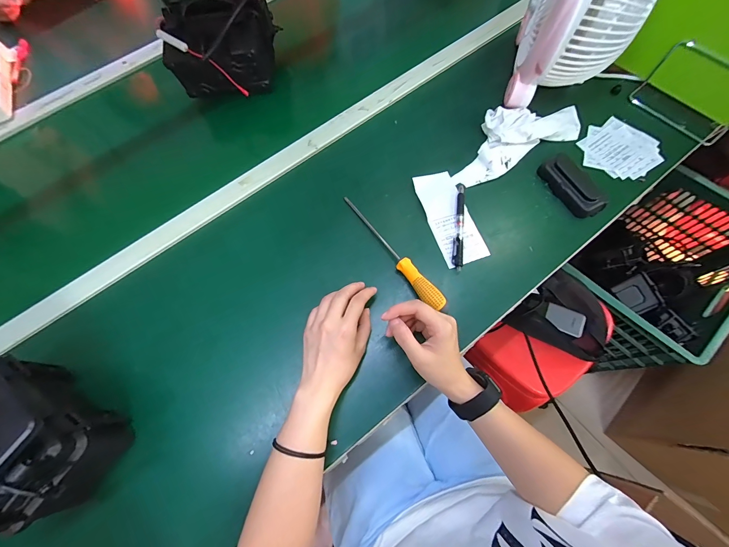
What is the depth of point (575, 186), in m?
0.479
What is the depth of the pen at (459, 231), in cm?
48.7
